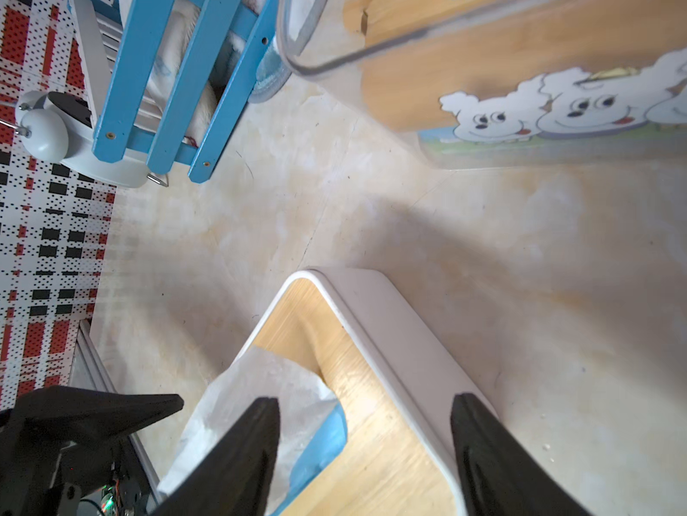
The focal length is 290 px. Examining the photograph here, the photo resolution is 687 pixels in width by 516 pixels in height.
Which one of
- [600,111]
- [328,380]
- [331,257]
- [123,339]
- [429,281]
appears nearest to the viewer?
[600,111]

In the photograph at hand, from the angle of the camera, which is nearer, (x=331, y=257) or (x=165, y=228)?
(x=331, y=257)

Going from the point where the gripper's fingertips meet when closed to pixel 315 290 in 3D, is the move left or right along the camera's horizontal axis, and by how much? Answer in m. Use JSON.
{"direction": "left", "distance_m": 0.020}

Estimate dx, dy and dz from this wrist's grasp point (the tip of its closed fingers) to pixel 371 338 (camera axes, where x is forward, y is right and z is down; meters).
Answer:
(0.033, 0.006, -0.016)

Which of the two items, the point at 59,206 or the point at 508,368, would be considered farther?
the point at 59,206

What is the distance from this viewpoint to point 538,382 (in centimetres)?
13.6

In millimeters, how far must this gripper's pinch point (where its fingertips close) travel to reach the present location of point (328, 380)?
42

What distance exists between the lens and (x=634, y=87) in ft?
0.239

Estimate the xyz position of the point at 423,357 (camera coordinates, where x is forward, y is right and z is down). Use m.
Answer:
(0.143, 0.041, 0.046)

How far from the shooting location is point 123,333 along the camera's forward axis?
0.482 m

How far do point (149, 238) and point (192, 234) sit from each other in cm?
13.1

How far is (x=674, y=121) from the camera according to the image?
0.083m

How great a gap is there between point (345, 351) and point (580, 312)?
0.110 meters

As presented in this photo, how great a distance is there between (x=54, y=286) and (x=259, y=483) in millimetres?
747

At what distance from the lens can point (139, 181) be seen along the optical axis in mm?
395

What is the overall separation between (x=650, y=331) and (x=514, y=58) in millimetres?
121

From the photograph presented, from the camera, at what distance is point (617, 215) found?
120mm

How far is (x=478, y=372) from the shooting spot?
153 millimetres

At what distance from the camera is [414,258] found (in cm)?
18.0

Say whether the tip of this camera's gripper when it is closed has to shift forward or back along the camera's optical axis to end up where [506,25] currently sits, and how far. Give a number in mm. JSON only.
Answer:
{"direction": "back", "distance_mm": 33}

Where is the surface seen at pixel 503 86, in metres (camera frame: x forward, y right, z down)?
(0.082, 0.048, -0.048)

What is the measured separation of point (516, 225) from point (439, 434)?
0.336 ft

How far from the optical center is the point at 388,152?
0.197 meters

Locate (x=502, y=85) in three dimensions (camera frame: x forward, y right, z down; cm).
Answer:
(8.2, 4.7, -4.8)

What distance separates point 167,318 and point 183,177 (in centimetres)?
17.1

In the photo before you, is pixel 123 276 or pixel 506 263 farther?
pixel 123 276

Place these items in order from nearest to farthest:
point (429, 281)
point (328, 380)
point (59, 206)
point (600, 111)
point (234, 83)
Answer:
point (600, 111) → point (328, 380) → point (429, 281) → point (234, 83) → point (59, 206)
